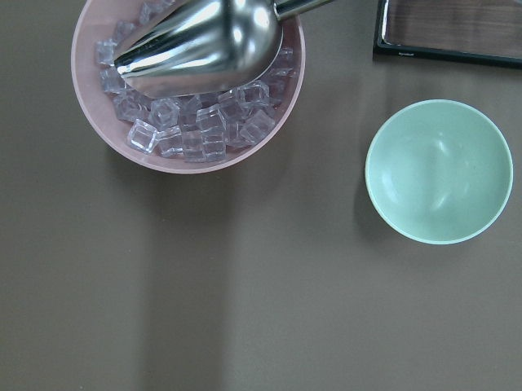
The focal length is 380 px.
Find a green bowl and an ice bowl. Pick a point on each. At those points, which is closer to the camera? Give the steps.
Green bowl: at (439, 171), depth ≈ 40.0 cm
Ice bowl: at (100, 15), depth ≈ 34.0 cm
Comparison: 34.0 < 40.0
Closer: ice bowl
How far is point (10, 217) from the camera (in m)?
0.419
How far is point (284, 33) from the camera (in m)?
0.335
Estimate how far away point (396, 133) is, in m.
0.381
